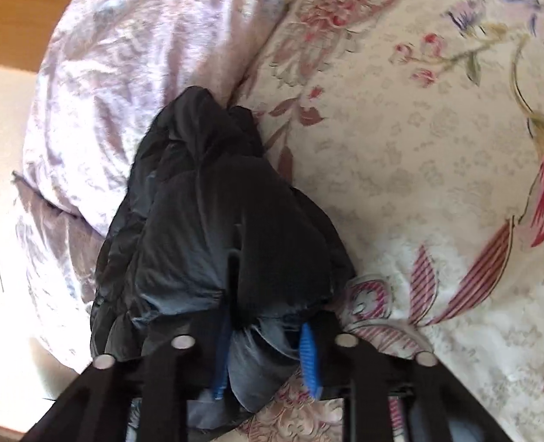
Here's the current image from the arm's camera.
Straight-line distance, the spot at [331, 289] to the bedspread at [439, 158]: 6.9 cm.
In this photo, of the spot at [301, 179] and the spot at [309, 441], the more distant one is the spot at [301, 179].
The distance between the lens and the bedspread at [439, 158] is 9.2 cm.
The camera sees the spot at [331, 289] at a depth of 9.8 cm.
